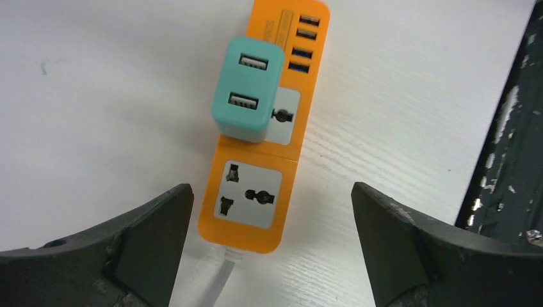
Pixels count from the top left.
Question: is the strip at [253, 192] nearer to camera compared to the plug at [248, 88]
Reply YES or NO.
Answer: NO.

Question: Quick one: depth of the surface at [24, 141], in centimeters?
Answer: 18.3

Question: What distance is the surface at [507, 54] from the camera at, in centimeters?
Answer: 20.9

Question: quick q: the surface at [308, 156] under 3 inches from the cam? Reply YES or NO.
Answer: NO.

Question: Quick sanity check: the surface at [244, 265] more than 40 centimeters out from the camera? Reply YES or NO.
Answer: NO.

